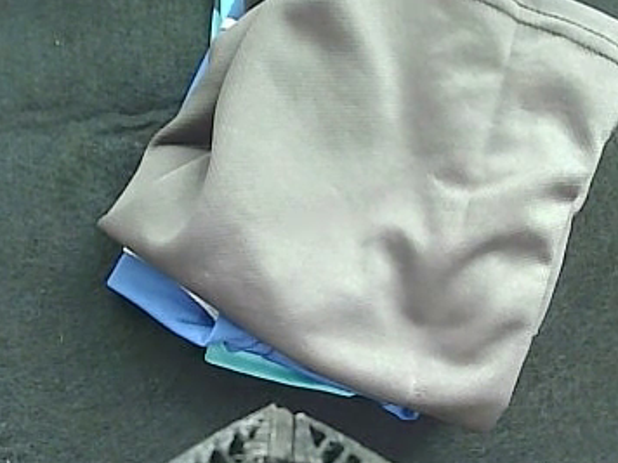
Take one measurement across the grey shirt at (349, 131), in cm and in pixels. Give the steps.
Physical size ≈ 15.2 cm
Opposite edges: (211, 57), (564, 247)
Apparent size = √((564 − 211)² + (247 − 57)²) = 401 px
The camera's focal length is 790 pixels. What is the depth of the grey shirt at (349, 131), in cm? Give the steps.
Distance = focal length × physical size ÷ apparent size = 790 × 15.2 ÷ 401 = 29.9 cm
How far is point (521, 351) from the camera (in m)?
0.295
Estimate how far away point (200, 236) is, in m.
0.273
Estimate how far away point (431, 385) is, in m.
0.293
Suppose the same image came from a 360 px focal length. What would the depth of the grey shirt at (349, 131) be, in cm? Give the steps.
Distance = focal length × physical size ÷ apparent size = 360 × 15.2 ÷ 401 = 13.6 cm
